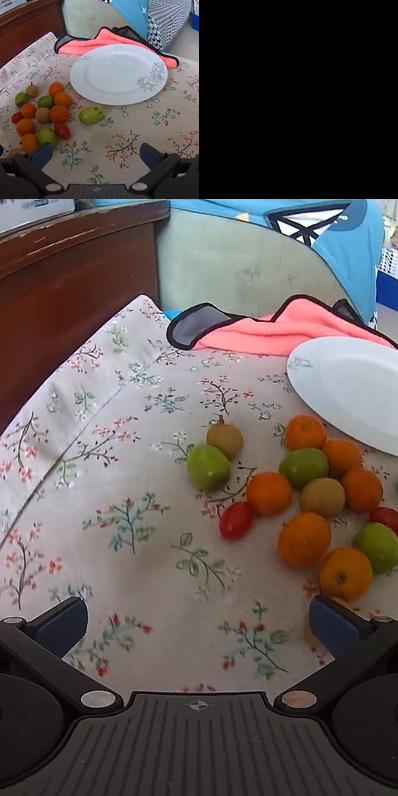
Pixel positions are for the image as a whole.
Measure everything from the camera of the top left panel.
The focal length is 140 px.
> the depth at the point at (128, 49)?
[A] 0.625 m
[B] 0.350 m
B
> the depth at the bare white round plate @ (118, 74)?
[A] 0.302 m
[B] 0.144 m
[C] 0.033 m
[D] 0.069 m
A
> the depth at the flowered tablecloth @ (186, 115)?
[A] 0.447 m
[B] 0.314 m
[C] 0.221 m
C
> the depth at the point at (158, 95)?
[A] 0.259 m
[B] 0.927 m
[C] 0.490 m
A
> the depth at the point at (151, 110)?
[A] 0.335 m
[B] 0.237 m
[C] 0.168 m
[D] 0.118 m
B
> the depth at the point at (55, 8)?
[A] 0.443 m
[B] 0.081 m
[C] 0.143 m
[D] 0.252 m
A
